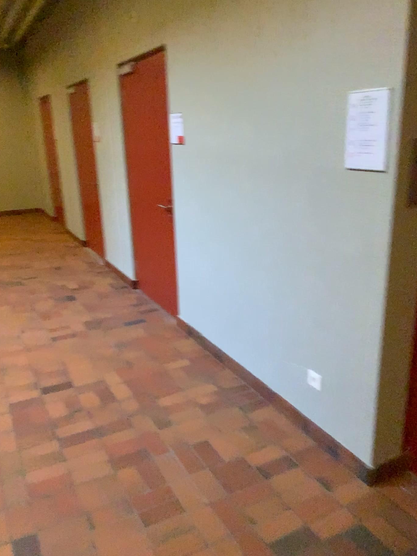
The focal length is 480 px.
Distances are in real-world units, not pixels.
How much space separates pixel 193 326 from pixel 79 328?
38.4 inches

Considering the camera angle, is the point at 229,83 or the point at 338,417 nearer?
the point at 338,417

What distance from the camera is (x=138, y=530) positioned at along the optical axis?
201 centimetres

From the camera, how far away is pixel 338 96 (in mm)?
2023

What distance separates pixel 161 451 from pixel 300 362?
861 millimetres

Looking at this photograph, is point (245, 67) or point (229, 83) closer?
point (245, 67)

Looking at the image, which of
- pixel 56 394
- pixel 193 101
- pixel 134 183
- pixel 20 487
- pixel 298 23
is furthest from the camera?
pixel 134 183

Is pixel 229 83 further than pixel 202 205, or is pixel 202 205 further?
pixel 202 205

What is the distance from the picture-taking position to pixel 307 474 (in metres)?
2.31

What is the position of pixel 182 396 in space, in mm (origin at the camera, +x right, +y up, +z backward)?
(-163, -734, -2994)

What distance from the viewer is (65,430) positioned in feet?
8.77

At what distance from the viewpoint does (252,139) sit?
106 inches

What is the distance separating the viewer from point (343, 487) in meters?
2.22

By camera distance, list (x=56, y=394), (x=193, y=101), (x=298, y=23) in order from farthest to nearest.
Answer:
(x=193, y=101), (x=56, y=394), (x=298, y=23)

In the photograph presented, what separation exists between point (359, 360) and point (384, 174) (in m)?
0.83

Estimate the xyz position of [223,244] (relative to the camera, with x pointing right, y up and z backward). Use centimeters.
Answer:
(10, 22, -320)

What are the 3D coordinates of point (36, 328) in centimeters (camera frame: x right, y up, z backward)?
(-145, -43, -407)

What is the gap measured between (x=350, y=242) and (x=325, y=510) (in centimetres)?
116

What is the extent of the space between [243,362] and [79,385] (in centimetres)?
109

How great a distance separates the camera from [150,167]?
399cm

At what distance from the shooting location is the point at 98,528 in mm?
2023

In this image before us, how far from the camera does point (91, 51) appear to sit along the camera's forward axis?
466cm

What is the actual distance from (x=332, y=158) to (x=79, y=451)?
1.90m
